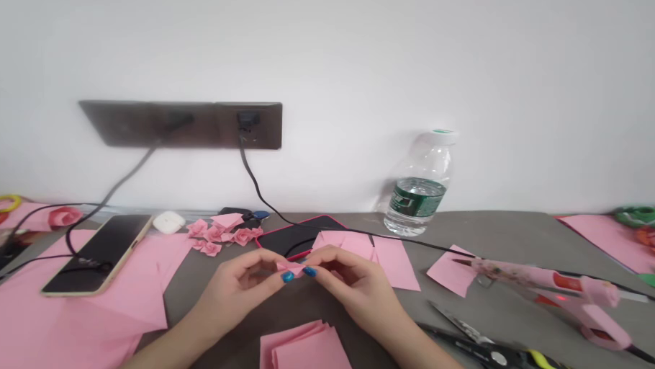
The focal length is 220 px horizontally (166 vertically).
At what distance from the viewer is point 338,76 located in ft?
3.996

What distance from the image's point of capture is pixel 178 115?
242 mm

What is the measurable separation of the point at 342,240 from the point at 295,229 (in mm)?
139

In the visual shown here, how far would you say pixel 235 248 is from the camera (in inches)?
13.26

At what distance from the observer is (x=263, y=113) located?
268 mm

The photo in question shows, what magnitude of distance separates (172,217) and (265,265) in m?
0.198

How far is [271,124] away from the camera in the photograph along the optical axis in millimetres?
281

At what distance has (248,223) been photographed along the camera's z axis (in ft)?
1.267

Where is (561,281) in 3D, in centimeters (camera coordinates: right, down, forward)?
(22.7, 12.8, 29.7)

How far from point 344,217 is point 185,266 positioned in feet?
0.926

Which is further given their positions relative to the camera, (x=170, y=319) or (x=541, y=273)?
(x=541, y=273)

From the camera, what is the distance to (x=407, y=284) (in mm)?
328

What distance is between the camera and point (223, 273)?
22.8cm

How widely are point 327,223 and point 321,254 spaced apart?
0.193 m

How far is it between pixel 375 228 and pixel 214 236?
0.273 meters

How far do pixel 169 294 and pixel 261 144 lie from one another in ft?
0.927

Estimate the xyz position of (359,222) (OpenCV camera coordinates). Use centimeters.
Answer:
(5.2, 8.9, 43.5)

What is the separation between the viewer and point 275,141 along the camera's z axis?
0.296 meters

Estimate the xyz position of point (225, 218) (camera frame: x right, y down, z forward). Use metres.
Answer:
(-0.176, 0.078, 0.363)
